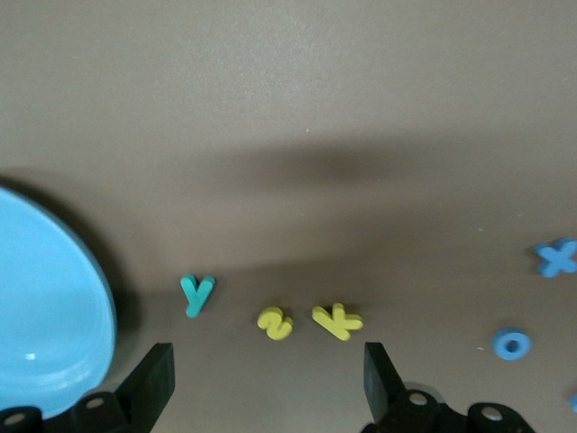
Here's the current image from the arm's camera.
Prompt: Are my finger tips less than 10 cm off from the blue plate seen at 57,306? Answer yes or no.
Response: No

